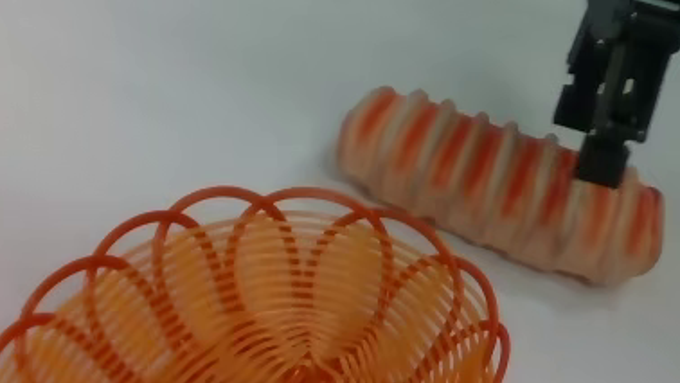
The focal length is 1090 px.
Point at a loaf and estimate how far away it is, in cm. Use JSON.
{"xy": [502, 182], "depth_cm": 44.7}
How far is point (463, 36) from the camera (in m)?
0.615
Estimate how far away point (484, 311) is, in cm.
40.3
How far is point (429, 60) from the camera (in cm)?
58.2
